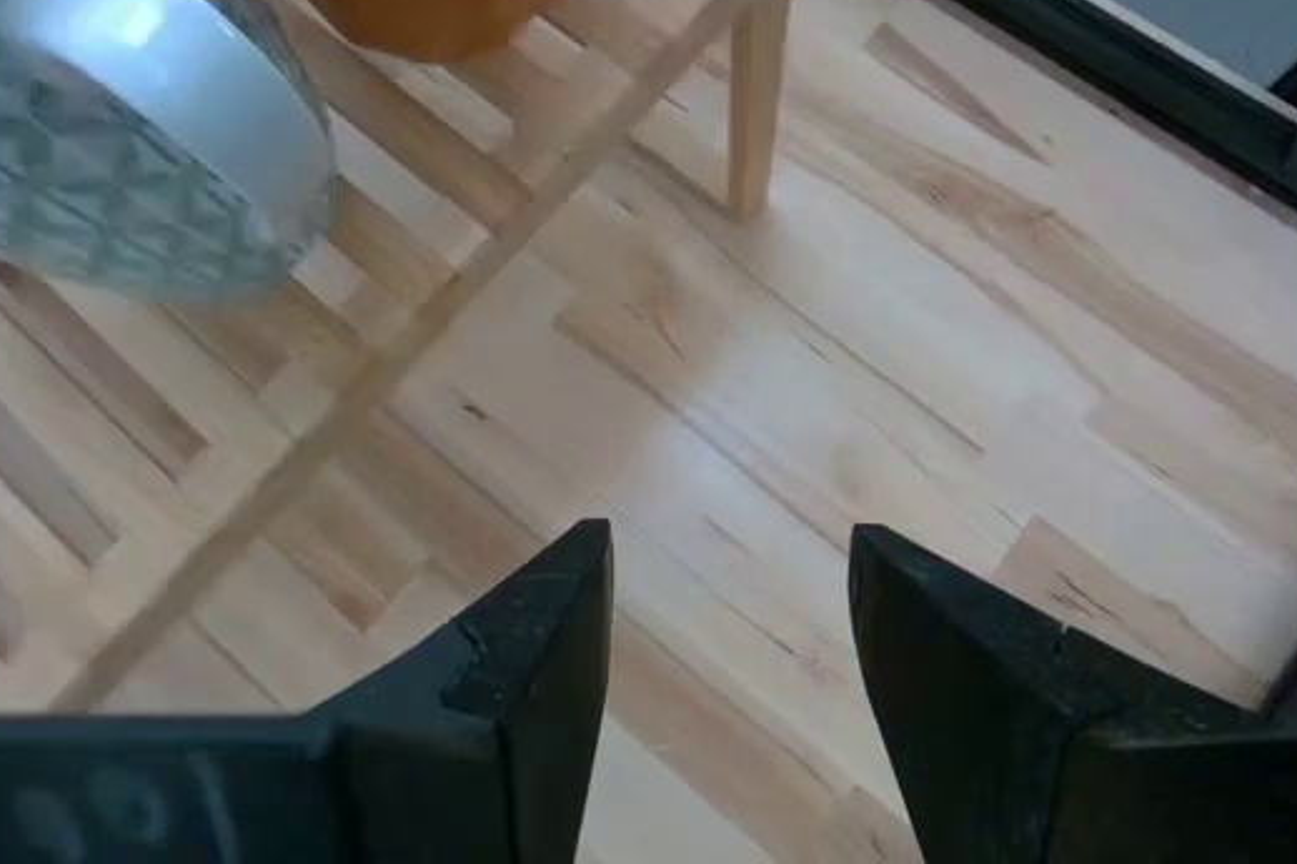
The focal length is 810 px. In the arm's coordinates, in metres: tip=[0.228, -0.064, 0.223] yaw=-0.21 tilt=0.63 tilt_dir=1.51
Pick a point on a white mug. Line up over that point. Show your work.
White mug: pixel (76, 138)
Going straight down, the gripper lands at: (750, 611)
Error right in the image ≈ -0.101 m
Error up in the image ≈ 0.064 m
Image right, in the arm's axes = (cos(yaw), sin(yaw)) = (cos(-0.21), sin(-0.21)) = (0.978, -0.208)
Image up, in the arm's axes = (-sin(yaw), cos(yaw)) = (0.208, 0.978)
Move = error right × image right + error up × image up = -0.101 × (0.978, -0.208) + 0.064 × (0.208, 0.978) = (-0.085, 0.084) m
Target = tip + move = (0.228, -0.064) + (-0.085, 0.084) = (0.143, 0.020) m
Length of the move = √((-0.085)² + 0.084²) = 0.120 m
Lined up before the move (within 0.02 m)? 0.120 ≥ 0.02, so no
